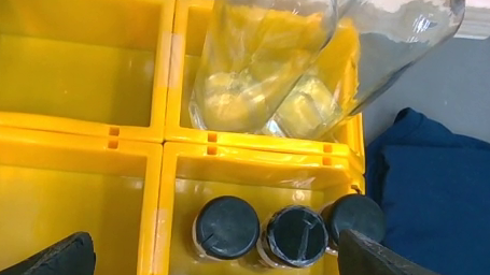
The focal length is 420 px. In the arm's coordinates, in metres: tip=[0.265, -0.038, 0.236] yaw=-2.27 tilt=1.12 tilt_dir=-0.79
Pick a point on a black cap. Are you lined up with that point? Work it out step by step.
Black cap: pixel (225, 226)
Spot straight below the gripper: (171, 268)
Offset right in the picture ~ 0.027 m
Offset up in the picture ~ 0.021 m
Picture right, in the arm's axes = (cos(yaw), sin(yaw)) = (cos(-2.27), sin(-2.27)) = (-0.644, -0.765)
Picture up, in the arm's axes = (-sin(yaw), cos(yaw)) = (0.765, -0.644)
Move = offset right * picture right + offset up * picture up = 0.027 * (-0.644, -0.765) + 0.021 * (0.765, -0.644) = (-0.001, -0.034) m
Target = tip + move = (0.265, -0.038) + (-0.001, -0.034) = (0.264, -0.072) m
Distance to move = sqrt((-0.001)**2 + (-0.034)**2) = 0.034 m
Lined up (within 0.02 m)? 0.034 >= 0.02, so no
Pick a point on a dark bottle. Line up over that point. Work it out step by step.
Dark bottle: pixel (358, 213)
Spot straight below the gripper: (171, 268)
Offset right in the picture ~ 0.116 m
Offset up in the picture ~ 0.032 m
Picture right, in the arm's axes = (cos(yaw), sin(yaw)) = (cos(-2.27), sin(-2.27)) = (-0.644, -0.765)
Picture up, in the arm's axes = (-sin(yaw), cos(yaw)) = (0.765, -0.644)
Move = offset right * picture right + offset up * picture up = 0.116 * (-0.644, -0.765) + 0.032 * (0.765, -0.644) = (-0.050, -0.109) m
Target = tip + move = (0.265, -0.038) + (-0.050, -0.109) = (0.215, -0.147) m
Distance to move = sqrt((-0.050)**2 + (-0.109)**2) = 0.120 m
Lined up already (within 0.02 m)? 0.120 >= 0.02, so no
